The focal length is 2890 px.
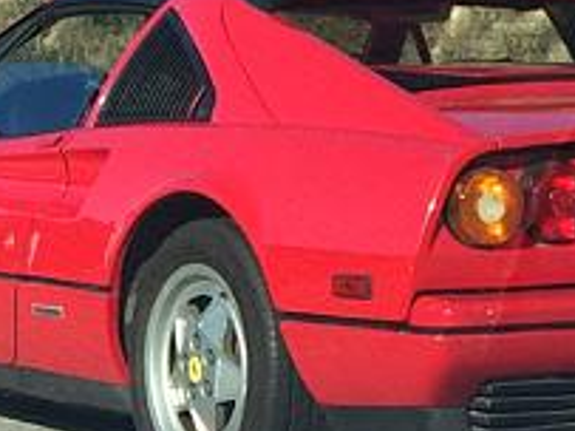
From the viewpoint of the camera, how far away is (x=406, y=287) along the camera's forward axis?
6387mm

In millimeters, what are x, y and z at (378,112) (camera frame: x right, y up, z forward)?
(210, 240, 6718)

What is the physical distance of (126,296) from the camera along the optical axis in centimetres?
737

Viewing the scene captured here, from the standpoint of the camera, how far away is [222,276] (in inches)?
273

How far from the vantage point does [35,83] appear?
27.8 feet

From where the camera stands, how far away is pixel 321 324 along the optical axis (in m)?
6.58

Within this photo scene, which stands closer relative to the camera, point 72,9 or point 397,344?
point 397,344

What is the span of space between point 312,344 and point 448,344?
0.41 meters

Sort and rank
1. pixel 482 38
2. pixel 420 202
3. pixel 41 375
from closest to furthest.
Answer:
pixel 420 202
pixel 41 375
pixel 482 38

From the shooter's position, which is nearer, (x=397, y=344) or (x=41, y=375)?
(x=397, y=344)

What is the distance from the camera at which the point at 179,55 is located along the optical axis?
757cm

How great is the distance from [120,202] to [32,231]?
472 millimetres

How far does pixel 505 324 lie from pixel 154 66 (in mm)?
1684

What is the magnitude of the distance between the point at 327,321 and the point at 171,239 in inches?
29.9

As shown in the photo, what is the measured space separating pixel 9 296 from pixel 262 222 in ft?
4.14

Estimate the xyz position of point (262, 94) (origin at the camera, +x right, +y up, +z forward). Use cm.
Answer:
(-6, 29, 709)

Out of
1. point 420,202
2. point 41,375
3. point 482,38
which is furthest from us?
point 482,38

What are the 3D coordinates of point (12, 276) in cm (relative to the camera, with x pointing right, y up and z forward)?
(-74, -16, 781)

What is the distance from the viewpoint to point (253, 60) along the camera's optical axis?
7197 millimetres

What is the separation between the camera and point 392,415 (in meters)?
6.51

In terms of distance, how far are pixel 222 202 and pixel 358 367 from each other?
639 millimetres

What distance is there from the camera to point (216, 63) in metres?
7.30

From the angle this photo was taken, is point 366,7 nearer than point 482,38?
Yes
